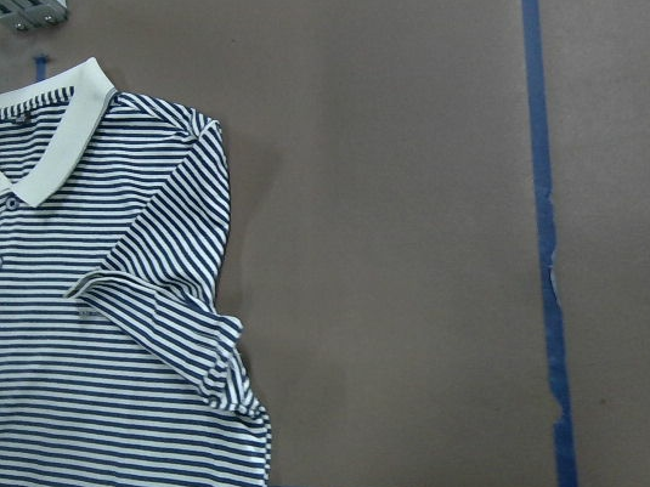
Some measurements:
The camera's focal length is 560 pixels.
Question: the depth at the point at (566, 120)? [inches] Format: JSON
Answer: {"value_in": 13.4}

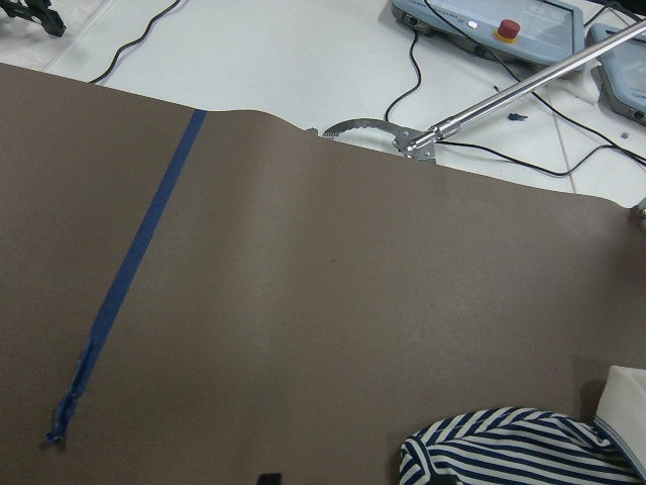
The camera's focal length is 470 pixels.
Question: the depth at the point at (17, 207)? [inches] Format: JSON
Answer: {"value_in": 11.4}

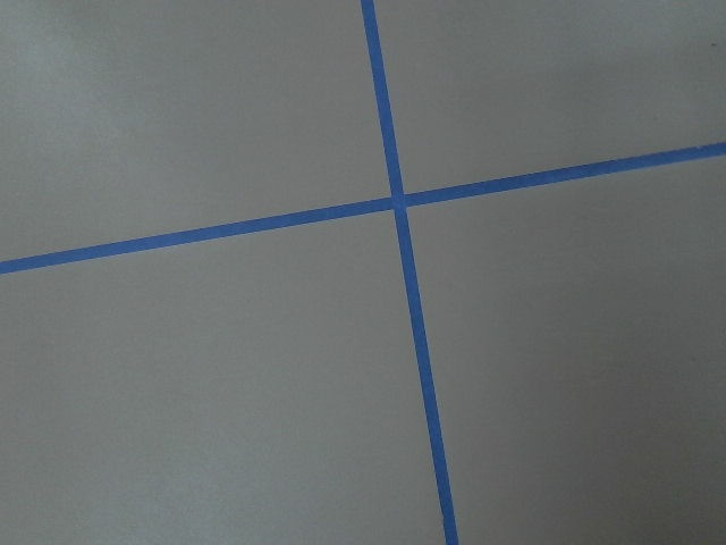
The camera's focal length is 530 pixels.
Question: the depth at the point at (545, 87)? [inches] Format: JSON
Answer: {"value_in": 16.2}

